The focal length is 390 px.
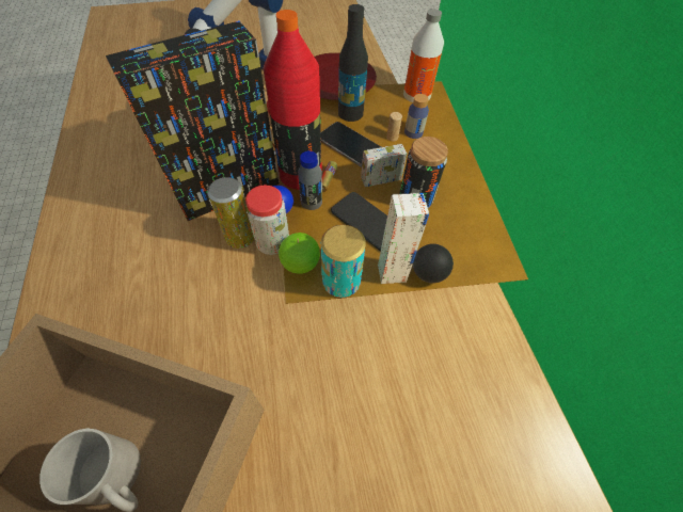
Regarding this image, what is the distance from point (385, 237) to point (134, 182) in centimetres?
53.2

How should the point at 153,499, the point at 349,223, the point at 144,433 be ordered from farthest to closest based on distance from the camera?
the point at 349,223, the point at 144,433, the point at 153,499

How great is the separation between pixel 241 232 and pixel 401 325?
0.311 meters

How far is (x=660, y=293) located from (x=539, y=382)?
37.5 cm

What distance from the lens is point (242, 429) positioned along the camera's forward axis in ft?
1.554

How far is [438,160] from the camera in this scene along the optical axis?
25.76 inches

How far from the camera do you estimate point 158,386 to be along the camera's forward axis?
567 mm

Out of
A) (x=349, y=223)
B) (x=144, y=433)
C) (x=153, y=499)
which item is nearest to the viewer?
(x=153, y=499)

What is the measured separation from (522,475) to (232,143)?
2.159ft

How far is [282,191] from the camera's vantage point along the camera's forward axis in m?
0.708

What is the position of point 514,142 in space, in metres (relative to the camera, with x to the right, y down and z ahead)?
(0.494, -0.324, 1.109)

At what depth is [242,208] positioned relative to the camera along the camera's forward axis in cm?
62.8

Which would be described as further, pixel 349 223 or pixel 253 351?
pixel 349 223

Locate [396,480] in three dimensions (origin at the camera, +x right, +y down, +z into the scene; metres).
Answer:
(0.072, 0.296, 0.512)

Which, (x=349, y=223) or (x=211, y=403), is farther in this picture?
(x=349, y=223)

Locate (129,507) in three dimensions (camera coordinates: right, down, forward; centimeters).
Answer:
(-24.0, 28.5, 44.2)

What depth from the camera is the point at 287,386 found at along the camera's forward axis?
0.574 meters

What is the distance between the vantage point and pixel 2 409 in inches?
18.73

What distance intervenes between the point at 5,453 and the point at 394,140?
2.737 ft

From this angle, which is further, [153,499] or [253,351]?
[253,351]

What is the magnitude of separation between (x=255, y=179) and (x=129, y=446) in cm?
47.5

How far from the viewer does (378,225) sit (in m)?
0.730

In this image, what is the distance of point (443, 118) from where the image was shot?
3.006 ft
